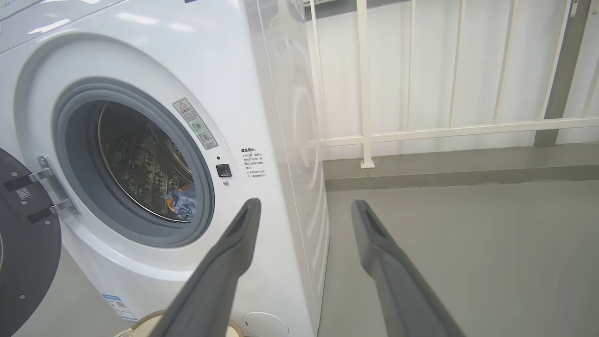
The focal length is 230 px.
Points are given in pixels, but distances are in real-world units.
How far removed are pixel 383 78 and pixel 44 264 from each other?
141.3 cm

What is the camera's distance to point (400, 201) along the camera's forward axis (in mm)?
1054

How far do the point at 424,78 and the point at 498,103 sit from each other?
0.347 m

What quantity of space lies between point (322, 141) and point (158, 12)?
1083mm

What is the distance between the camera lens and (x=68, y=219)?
1.651 feet

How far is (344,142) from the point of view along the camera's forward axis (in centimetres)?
128.6

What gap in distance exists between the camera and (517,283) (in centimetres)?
59.9

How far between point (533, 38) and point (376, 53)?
0.711 m

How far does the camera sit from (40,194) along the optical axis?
1.453 ft

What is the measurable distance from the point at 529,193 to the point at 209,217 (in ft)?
4.175

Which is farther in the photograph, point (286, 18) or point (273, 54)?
point (286, 18)

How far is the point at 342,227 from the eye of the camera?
94.5 centimetres

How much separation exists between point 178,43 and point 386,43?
1148 mm

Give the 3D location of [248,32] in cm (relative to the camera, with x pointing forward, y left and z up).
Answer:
(26.5, 5.8, 17.9)

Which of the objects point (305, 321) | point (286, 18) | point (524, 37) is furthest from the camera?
point (524, 37)

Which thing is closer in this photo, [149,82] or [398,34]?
[149,82]

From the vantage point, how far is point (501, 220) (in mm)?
829

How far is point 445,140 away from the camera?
1.268 m

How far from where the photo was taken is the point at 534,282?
59.2 cm

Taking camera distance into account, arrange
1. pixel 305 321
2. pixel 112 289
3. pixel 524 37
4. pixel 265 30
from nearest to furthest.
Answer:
pixel 265 30 → pixel 305 321 → pixel 112 289 → pixel 524 37

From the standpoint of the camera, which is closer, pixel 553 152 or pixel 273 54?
pixel 273 54

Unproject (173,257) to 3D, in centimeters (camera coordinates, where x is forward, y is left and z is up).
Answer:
(50.6, 27.6, -15.9)

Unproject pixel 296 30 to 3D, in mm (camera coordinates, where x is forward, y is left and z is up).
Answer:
(484, 4, 332)
